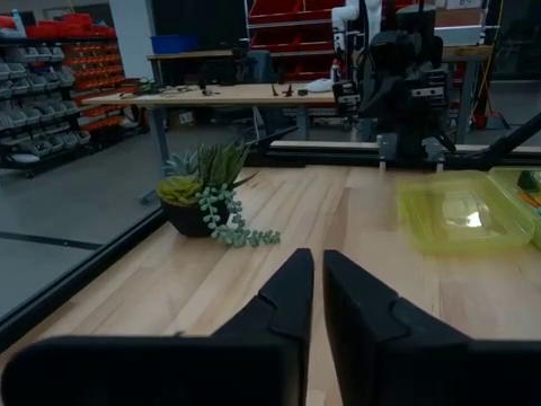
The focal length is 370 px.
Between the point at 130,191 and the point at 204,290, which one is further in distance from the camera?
the point at 130,191

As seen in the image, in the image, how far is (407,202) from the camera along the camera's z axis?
566mm

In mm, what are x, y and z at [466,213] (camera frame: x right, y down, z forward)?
(285, 16, 515)

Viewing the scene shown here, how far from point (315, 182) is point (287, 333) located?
629 millimetres

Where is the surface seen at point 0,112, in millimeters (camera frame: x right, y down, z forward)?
(-2756, -927, 3858)

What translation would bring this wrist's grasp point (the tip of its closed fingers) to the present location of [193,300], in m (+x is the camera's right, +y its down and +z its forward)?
(-0.097, 0.083, 0.281)

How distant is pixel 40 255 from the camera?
2460 mm

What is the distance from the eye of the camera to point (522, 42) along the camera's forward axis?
4.739m

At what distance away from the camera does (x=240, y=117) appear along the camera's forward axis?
502.5 centimetres

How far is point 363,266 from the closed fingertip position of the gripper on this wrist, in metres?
0.331

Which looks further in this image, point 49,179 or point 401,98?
point 49,179

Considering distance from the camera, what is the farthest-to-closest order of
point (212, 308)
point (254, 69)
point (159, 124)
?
point (254, 69) > point (159, 124) > point (212, 308)

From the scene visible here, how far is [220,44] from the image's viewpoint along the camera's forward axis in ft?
14.321

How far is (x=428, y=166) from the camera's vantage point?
27.35 inches

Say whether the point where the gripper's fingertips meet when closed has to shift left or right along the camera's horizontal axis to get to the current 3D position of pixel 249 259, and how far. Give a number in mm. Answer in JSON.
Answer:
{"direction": "left", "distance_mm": 41}

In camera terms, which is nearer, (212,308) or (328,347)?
(328,347)

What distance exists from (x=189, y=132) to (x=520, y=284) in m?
4.482

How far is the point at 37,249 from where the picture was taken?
2.545 metres

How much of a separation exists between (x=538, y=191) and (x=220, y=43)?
172.74 inches

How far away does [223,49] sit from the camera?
428.9cm

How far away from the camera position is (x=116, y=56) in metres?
4.774

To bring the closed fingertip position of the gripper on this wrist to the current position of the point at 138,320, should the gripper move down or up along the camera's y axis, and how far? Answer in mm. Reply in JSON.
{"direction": "down", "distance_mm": 97}

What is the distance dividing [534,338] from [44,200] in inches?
150.96

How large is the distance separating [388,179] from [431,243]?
235 mm

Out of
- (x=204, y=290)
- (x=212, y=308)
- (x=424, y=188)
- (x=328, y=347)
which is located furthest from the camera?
(x=424, y=188)

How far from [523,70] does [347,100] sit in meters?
5.672

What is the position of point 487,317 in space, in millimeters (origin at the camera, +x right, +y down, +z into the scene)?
(204, 108, 330)
